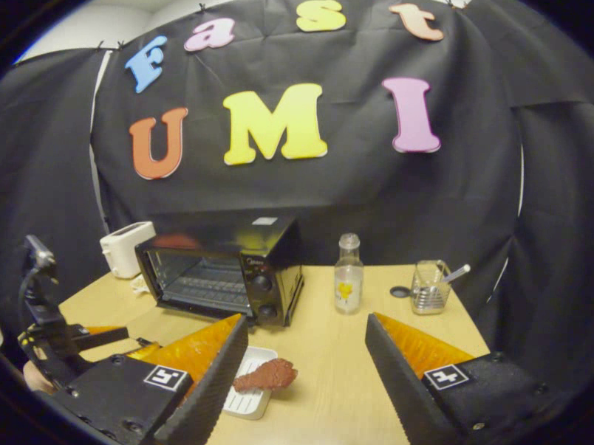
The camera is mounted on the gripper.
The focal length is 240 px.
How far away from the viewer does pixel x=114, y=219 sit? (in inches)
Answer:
approx. 34.6 inches
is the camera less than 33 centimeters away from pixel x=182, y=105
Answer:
no
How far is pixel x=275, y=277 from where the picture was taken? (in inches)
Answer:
approx. 16.1 inches
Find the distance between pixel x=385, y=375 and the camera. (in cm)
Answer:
approx. 9.2 centimeters
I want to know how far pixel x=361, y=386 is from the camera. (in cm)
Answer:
approx. 28.2 centimeters
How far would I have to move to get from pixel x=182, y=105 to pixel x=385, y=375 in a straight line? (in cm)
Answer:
approx. 101.8 centimeters
